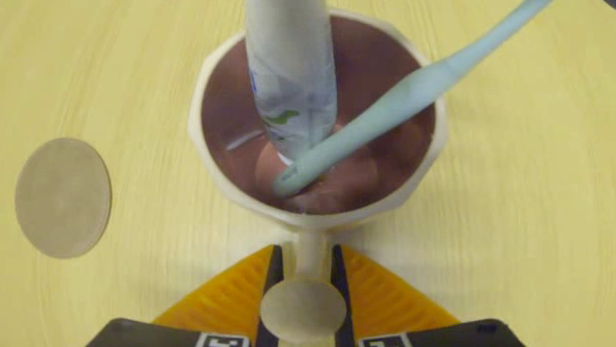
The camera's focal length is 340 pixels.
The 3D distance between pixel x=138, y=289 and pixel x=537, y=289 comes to 241 millimetres.
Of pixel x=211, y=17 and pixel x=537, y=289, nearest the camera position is pixel x=537, y=289.
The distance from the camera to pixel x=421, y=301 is 103 millimetres.
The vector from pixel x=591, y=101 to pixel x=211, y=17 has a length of 311 millimetres.
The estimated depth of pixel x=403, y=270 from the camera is 171 millimetres.
